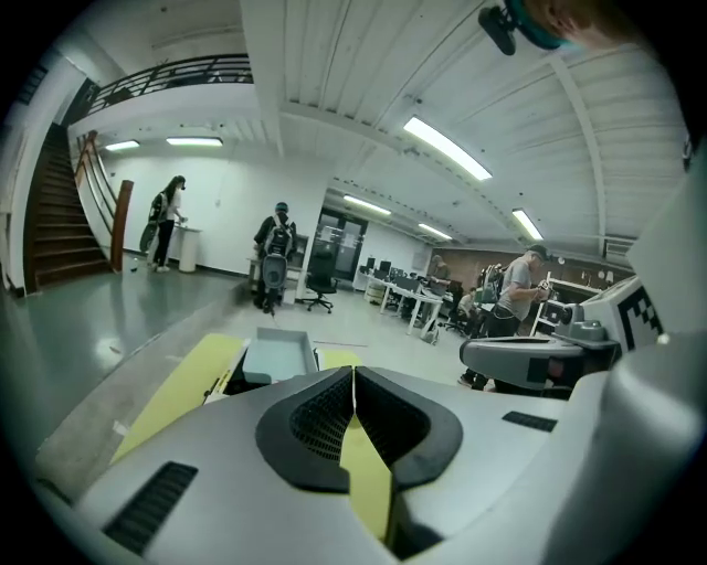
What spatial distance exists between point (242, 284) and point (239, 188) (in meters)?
1.837

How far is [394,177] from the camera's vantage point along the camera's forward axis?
2897mm

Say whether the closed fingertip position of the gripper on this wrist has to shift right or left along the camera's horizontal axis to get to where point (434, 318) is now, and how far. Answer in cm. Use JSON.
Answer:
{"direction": "right", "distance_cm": 150.1}

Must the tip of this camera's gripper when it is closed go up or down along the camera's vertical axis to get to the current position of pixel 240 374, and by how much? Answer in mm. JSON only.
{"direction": "down", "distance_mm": 157}

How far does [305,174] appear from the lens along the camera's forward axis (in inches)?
111.95

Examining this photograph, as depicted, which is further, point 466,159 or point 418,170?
point 418,170

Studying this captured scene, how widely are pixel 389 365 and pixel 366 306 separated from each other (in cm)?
242.3

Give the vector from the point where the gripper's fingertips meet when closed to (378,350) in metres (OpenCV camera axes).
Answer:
(0.329, 0.839, 2.109)

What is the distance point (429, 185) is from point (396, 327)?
290.9cm

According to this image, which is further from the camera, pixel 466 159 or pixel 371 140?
pixel 371 140

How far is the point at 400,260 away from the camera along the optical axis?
5.569 m

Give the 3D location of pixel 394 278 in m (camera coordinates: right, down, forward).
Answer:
(0.904, -0.167, 3.632)

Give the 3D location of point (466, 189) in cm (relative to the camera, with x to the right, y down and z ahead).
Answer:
(191.9, -165.8, 229.8)

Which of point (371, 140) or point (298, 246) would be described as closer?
point (371, 140)

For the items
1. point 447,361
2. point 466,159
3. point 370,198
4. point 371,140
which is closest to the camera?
point 466,159

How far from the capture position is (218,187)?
236.3cm

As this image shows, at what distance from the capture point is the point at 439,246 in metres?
5.305

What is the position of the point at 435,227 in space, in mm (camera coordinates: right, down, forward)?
(2350, -1683, 4387)

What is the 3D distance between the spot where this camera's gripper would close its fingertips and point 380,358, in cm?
214.8

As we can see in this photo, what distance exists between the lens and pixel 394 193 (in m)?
3.602

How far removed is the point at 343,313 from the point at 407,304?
5.767 feet

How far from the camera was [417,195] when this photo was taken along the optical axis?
11.091 feet

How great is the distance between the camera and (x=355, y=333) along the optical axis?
2.561 m

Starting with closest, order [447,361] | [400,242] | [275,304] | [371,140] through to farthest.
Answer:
[371,140] → [447,361] → [275,304] → [400,242]

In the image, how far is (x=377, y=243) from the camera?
5.235 meters

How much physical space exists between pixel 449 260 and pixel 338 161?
14.627ft

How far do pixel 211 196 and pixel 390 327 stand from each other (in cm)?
431.3
